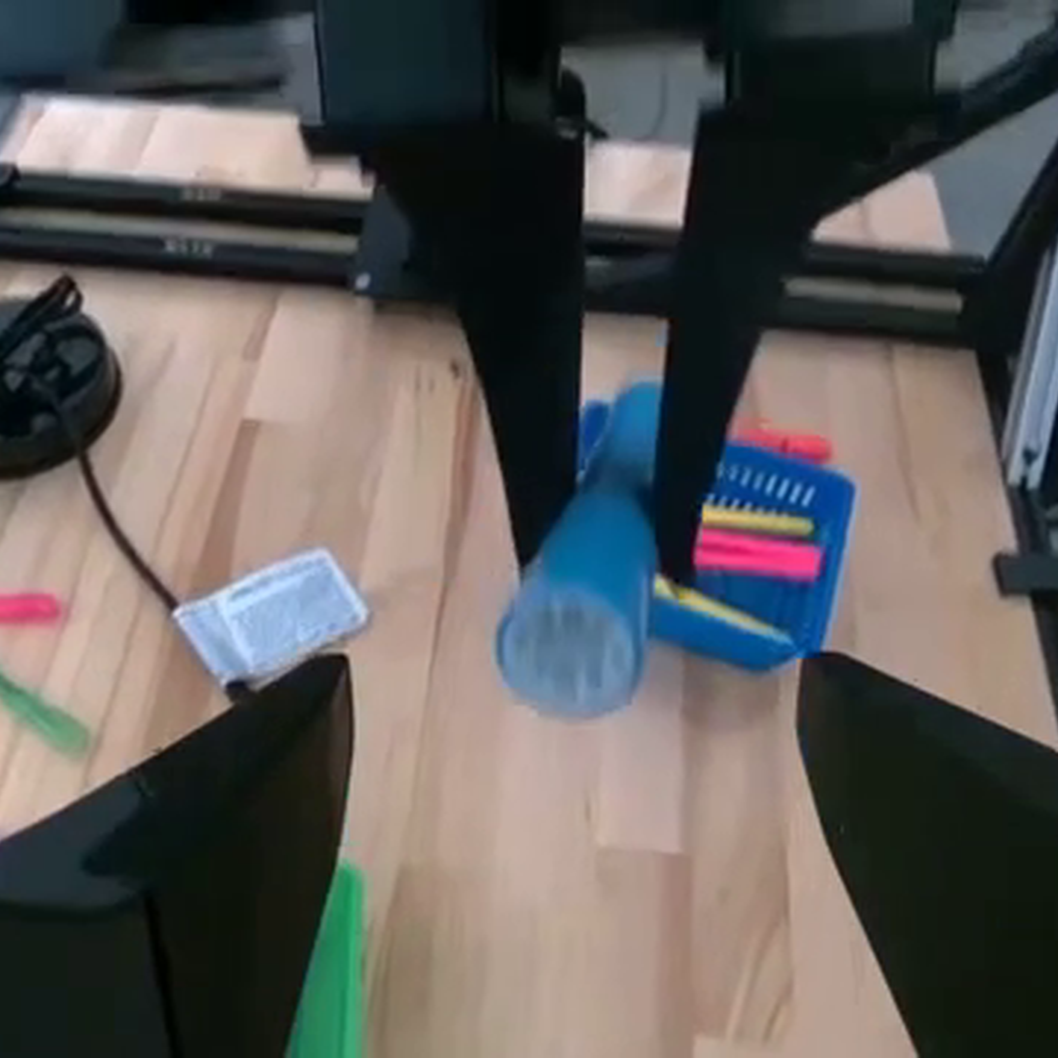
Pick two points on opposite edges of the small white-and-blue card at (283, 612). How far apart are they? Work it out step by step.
Real size ≈ 9.0 cm
Edge pixels: (198, 655), (351, 579)
Size in pixels = √((351 − 198)² + (655 − 579)²) = 171 px
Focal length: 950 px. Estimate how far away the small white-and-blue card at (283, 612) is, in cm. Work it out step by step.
Distance = focal length × real size ÷ size in pixels = 950 × 9.0 ÷ 171 = 50.0 cm
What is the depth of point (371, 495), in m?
0.56
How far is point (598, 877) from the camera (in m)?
0.45
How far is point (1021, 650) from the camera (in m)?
0.52
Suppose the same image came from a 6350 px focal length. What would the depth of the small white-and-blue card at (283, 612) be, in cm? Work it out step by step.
Distance = focal length × real size ÷ size in pixels = 6350 × 9.0 ÷ 171 = 334.2 cm
